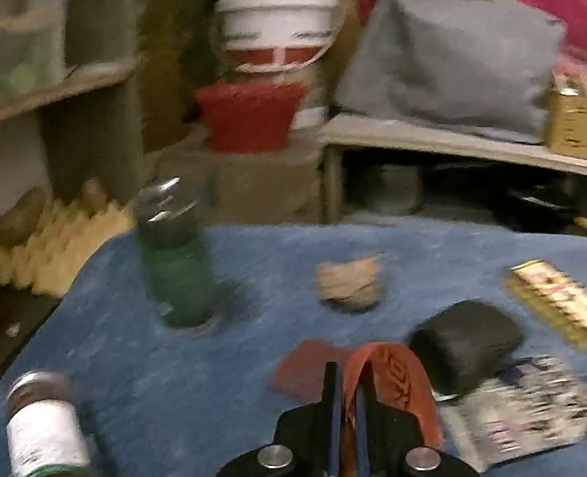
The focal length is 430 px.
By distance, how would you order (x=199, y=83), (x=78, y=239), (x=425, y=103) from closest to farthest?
1. (x=78, y=239)
2. (x=425, y=103)
3. (x=199, y=83)

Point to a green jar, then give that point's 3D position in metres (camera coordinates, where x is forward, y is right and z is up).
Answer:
[176, 259], at (0.303, -0.086, -0.015)

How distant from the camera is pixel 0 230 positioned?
0.622 metres

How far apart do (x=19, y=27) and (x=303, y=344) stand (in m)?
0.565

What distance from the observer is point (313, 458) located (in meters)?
0.079

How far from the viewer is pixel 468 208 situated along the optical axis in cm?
95.4

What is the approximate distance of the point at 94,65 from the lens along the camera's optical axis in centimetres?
68.6

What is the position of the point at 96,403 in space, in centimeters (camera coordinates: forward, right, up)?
(27.8, -15.1, -11.8)

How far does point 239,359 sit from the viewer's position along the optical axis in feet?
1.061

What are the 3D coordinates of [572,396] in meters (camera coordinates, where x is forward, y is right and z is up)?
(0.236, 0.192, -0.109)

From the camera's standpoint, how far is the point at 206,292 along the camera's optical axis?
13.28 inches

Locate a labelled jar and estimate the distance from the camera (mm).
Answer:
(48,453), 183 mm

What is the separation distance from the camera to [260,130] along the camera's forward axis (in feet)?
2.596

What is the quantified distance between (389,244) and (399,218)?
484 millimetres

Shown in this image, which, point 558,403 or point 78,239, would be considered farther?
point 78,239

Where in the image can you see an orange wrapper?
(394, 384)

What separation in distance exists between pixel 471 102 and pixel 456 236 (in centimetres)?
46.0

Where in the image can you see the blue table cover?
[210,384]

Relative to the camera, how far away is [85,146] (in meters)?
0.766

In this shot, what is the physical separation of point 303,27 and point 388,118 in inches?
11.32

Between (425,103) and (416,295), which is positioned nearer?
(416,295)
